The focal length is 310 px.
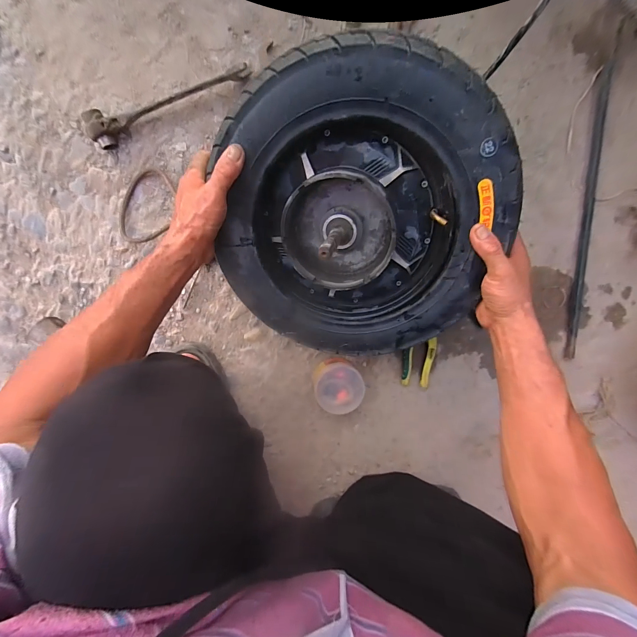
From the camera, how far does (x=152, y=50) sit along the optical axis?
50.2 cm

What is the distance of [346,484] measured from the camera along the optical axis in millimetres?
575

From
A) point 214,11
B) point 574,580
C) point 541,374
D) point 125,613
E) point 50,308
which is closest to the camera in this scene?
point 125,613

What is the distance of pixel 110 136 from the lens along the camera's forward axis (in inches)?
19.71

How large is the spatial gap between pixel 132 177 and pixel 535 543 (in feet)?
2.415

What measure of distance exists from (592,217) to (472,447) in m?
0.467

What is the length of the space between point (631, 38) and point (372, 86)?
578 millimetres

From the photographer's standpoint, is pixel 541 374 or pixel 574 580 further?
pixel 541 374

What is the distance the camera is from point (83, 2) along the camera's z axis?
1.612 ft

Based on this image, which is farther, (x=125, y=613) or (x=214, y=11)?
(x=214, y=11)

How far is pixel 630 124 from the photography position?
54.0 cm

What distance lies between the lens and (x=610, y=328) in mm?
577

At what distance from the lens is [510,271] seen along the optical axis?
0.345 metres

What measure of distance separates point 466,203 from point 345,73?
0.180m

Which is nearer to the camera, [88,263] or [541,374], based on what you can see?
[541,374]

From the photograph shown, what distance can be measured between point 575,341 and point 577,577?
1.452ft

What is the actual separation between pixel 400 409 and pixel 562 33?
0.708 metres

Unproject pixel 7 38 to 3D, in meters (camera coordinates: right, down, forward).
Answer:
(-0.511, -0.460, 0.502)

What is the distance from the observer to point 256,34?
1.639ft

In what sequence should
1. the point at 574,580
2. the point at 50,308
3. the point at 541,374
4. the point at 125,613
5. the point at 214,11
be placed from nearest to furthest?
the point at 125,613
the point at 574,580
the point at 541,374
the point at 214,11
the point at 50,308

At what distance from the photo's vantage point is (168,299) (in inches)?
14.11

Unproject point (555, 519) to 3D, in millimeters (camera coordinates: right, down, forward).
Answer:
(219, 186, 282)

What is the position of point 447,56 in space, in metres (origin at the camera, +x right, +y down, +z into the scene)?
(0.119, -0.241, 0.281)
